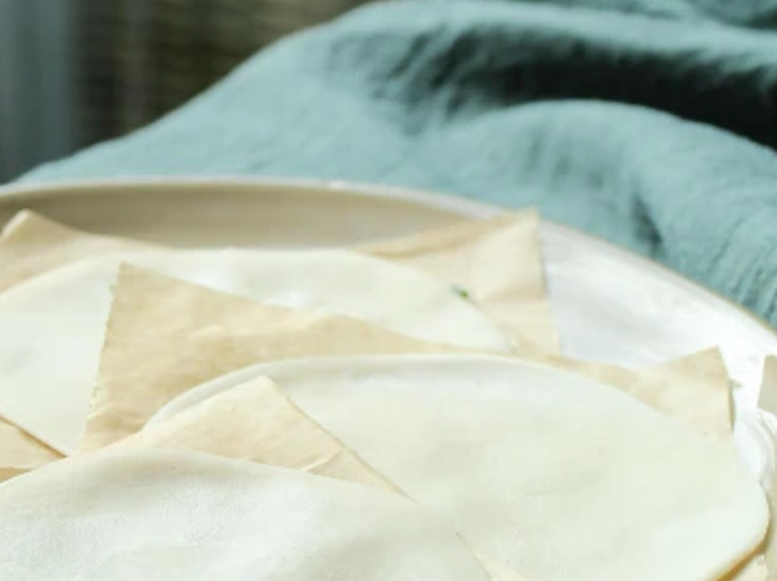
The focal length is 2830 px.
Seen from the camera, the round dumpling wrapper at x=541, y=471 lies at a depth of 46.6 centimeters.
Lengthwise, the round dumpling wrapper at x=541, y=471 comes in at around 9.5 centimeters.
